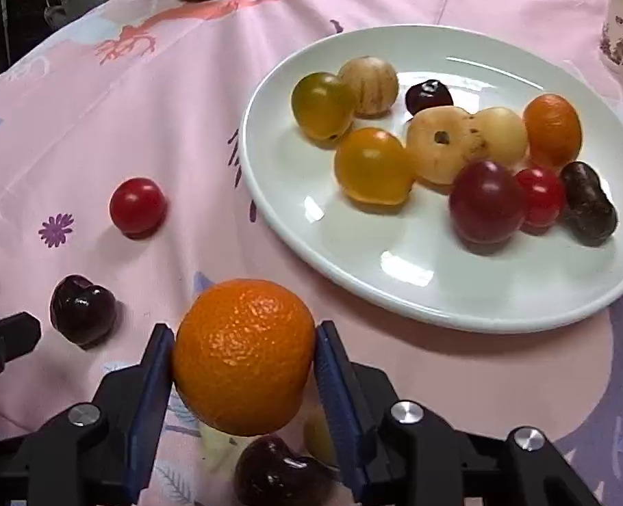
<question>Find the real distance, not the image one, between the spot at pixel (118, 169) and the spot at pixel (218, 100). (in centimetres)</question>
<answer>Best guess: 9.4 cm.</answer>
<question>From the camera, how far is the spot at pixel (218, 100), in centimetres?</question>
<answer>Its depth is about 30.0 cm.</answer>
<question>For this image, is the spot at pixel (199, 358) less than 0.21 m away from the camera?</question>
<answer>yes</answer>
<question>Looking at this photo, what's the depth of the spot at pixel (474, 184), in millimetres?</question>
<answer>Estimated at 185 mm.</answer>
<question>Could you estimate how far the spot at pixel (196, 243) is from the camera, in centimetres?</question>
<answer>Around 21.8 cm.</answer>
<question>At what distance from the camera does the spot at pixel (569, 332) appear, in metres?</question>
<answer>0.178 m.</answer>
